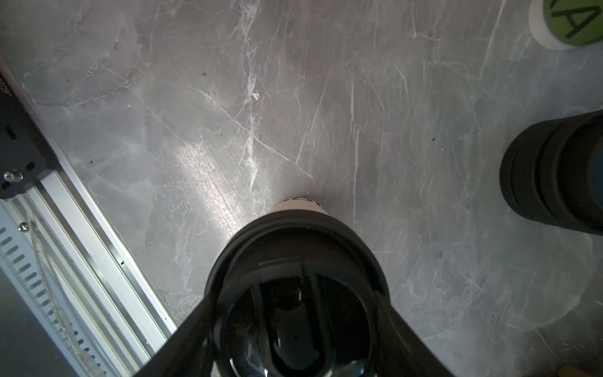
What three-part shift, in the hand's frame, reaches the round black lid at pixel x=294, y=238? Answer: In the tool frame, the round black lid at pixel x=294, y=238 is offset from the fingertips by 0 inches right, 1 inch up and 0 inches forward.
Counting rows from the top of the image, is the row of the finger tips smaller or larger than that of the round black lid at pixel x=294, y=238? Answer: The row number is larger for the finger tips.
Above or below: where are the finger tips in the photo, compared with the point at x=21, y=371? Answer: The finger tips appear above the point at x=21, y=371 in the photo.
